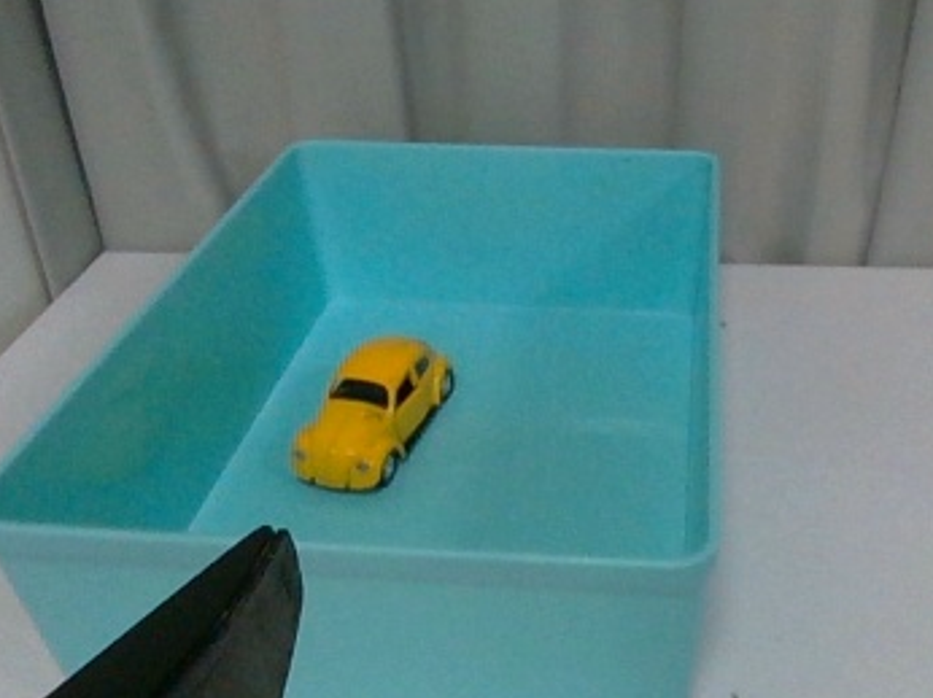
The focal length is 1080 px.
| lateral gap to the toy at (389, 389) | 11.4 centimetres to the left |
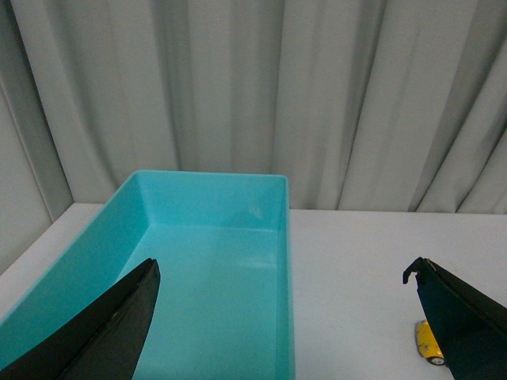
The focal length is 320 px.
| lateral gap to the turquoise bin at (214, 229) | 7.4 centimetres to the left |
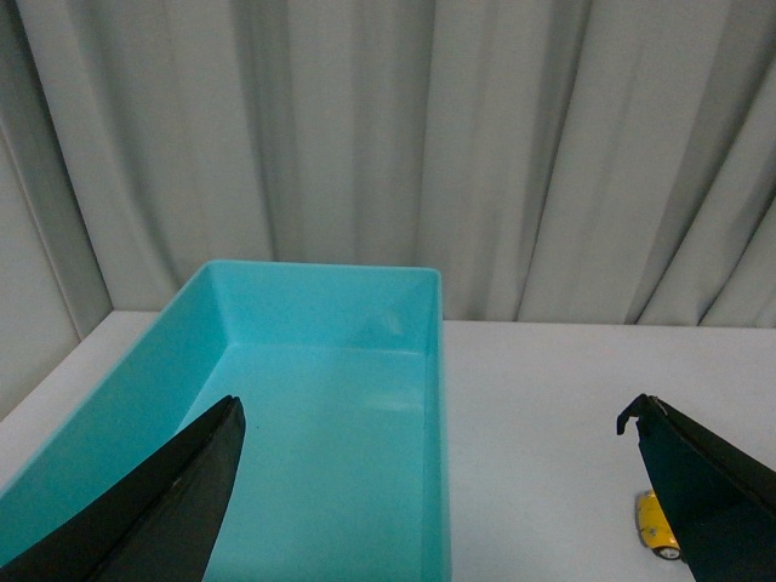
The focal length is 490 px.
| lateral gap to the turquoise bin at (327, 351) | 7.4 centimetres to the left |
